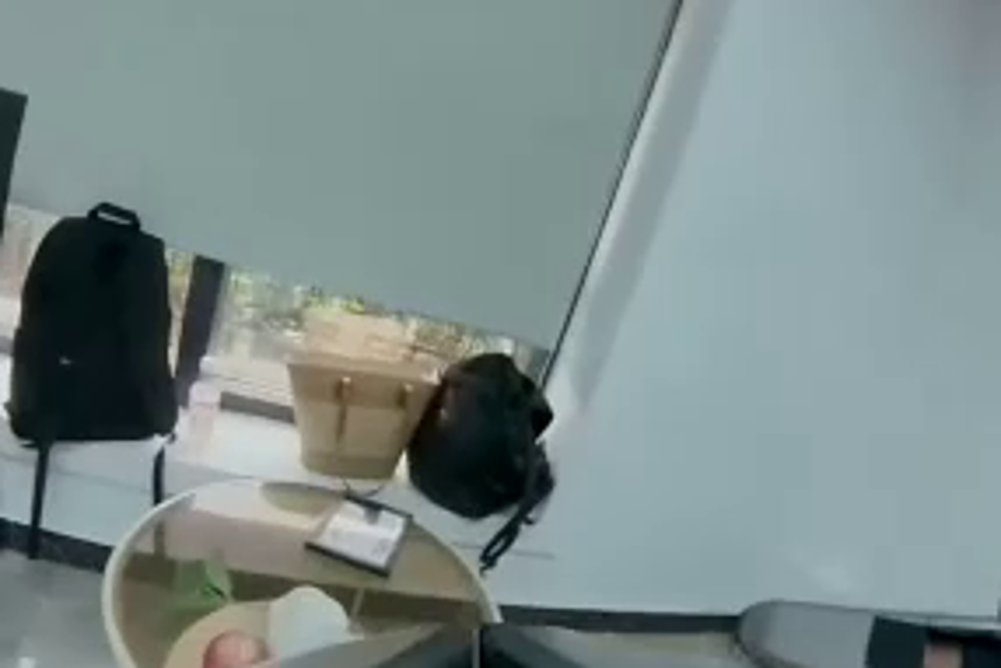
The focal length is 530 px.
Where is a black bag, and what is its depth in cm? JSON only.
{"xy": [92, 368], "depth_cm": 101.1}
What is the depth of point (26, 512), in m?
1.070
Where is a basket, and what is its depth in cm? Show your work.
Position in the image: (355, 410)
Endpoints: (294, 411), (415, 423)
Span in the image = sqrt((415 - 294)^2 + (423 - 411)^2) = 122 px
Actual span: about 29.8 cm
Depth = focal length * actual span / span in the image = 530 * 29.8 / 122 = 129.5 cm
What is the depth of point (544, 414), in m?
1.324
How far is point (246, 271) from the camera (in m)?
1.243
